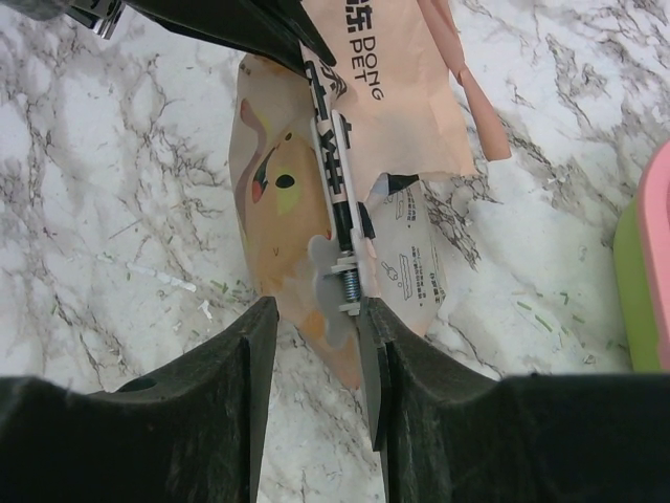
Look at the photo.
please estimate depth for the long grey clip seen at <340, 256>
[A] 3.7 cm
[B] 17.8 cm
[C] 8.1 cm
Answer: [B] 17.8 cm
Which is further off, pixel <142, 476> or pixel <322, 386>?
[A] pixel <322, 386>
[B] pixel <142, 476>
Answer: [A] pixel <322, 386>
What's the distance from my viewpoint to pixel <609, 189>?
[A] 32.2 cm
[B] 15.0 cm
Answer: [A] 32.2 cm
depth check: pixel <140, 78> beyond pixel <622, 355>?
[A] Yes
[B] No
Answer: [A] Yes
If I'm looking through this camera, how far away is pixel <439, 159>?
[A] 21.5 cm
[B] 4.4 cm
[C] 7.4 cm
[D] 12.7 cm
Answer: [A] 21.5 cm
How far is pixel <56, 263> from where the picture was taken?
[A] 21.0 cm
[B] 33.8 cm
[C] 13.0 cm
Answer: [B] 33.8 cm
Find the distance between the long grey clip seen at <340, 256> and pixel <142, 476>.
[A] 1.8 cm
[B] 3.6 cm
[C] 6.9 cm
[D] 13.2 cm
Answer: [D] 13.2 cm
